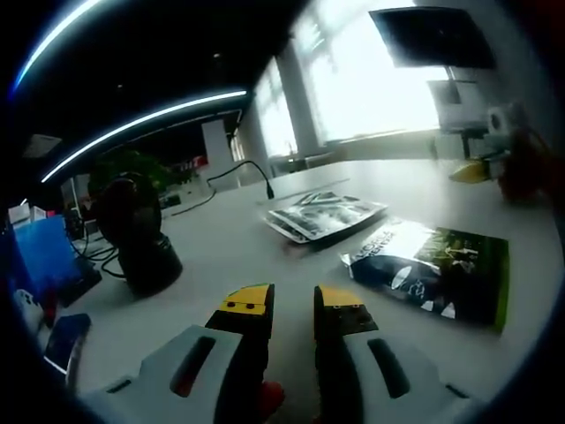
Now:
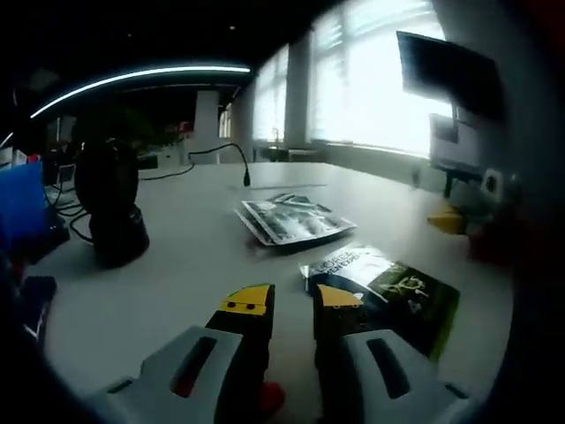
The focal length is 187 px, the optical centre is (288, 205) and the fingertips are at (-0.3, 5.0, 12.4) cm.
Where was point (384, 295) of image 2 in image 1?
[434, 263]
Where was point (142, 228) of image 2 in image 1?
[172, 253]
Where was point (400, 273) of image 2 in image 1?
[443, 238]
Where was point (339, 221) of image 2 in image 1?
[369, 205]
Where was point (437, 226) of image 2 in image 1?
[463, 181]
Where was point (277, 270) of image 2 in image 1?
[318, 264]
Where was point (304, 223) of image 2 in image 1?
[335, 216]
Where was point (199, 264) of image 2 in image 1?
[235, 275]
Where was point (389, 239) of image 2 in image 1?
[424, 210]
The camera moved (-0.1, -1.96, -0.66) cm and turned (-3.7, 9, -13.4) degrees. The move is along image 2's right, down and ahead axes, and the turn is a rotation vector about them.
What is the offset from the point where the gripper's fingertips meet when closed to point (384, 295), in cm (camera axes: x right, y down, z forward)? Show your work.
Same point in image 1: (434, 263)
Lens distortion: significant, but it mostly cancels in the depth
Corrected for the turn = (434, 263) rotated by (3.7, -9, 13.4) degrees = (376, 271)
Shift in y = 271 - 295 = -24 px
Pixels from centre = 271 - 205 = 66 px
Depth = (focal length * move down - pixels from centre * move ahead) / shift = (187 * (-1.96) - 66 * (-0.66)) / (-24) = (-366.52 - (-43.56)) / (-24) = -322.96 / (-24) = 13.5 cm
Right of the camera: about 8.5 cm
Down from the camera: about 8.0 cm
Offset = (right, down, depth) - fingertips = (8.5, 8.0, 13.5) - (-0.3, 5.0, 12.4) = (8.8, 3.0, 1.1) cm
Is that point where the fingertips would close? no
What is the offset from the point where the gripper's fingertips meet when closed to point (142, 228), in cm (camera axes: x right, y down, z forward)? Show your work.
Same point in image 1: (172, 253)
Lens distortion: too large to triangulate
Estimated depth: about 18.6 cm
Right of the camera: about -18.9 cm
Down from the camera: about 3.0 cm
Offset = (right, down, depth) - fingertips = (-18.9, 3.0, 18.6) - (-0.3, 5.0, 12.4) = (-18.6, -2.0, 6.2) cm
Is that point where the fingertips would close? no
